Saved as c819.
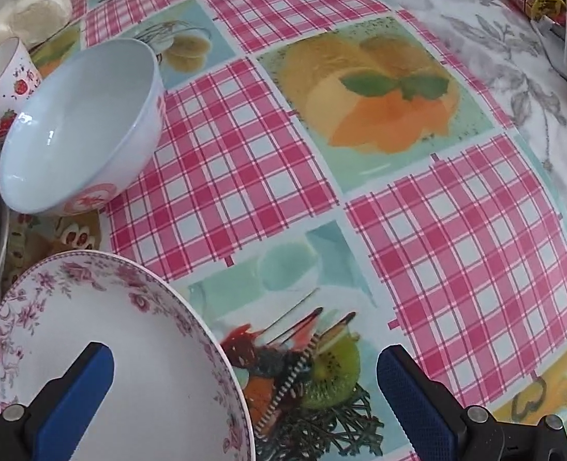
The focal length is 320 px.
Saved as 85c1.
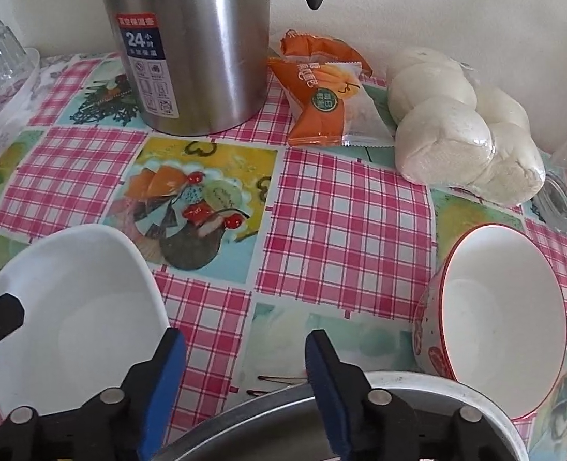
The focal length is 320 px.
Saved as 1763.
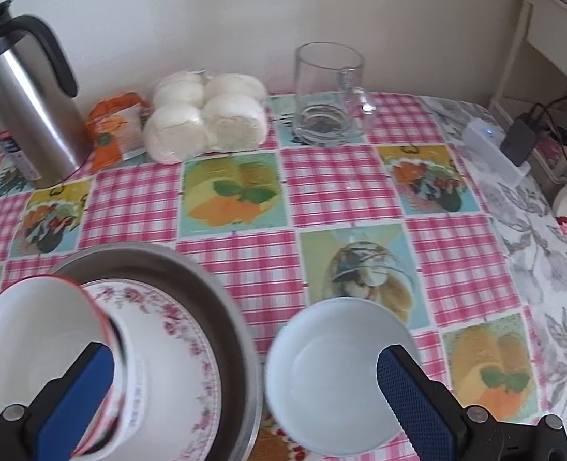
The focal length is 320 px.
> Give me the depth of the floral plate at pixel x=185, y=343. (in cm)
About 21.4 centimeters
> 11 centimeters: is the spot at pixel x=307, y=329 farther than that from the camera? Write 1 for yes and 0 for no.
1
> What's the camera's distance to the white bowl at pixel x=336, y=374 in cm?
About 22.4 centimeters
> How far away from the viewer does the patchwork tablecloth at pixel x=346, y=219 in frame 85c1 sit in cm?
About 22.4 centimeters
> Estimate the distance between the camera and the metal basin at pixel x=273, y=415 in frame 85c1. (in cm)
About 11.0 centimeters
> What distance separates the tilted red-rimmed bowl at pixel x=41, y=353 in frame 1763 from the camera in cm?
About 16.3 centimeters
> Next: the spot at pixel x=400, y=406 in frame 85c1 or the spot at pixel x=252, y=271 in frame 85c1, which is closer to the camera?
The spot at pixel x=400, y=406 in frame 85c1
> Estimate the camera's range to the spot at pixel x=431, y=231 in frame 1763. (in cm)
About 32.6 centimeters
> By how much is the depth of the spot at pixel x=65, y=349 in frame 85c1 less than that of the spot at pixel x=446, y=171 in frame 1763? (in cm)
21.5 centimeters
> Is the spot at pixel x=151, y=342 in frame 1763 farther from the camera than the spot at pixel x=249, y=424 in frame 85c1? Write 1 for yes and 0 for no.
1
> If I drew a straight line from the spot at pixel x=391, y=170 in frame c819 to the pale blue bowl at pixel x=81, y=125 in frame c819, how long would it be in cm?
About 18.3 centimeters
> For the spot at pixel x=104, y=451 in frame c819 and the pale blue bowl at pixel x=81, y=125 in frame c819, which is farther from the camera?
The pale blue bowl at pixel x=81, y=125 in frame c819
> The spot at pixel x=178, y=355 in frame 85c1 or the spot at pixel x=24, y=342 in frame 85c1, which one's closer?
The spot at pixel x=178, y=355 in frame 85c1
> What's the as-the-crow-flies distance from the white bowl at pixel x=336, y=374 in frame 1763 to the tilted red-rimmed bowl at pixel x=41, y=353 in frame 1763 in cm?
About 22.0 centimeters
